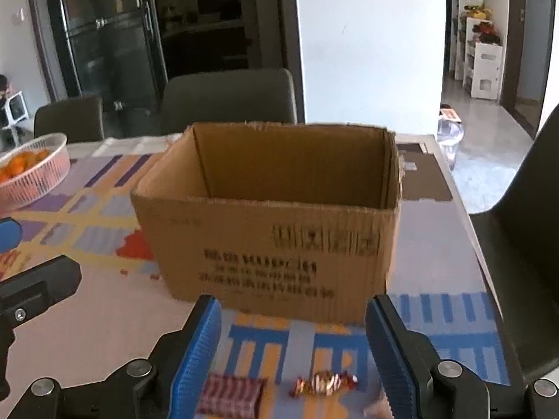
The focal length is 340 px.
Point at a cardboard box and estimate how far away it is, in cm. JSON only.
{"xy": [268, 219], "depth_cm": 25.8}
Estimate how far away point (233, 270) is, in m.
0.307
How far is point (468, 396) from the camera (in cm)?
6.3
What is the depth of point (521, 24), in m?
2.411
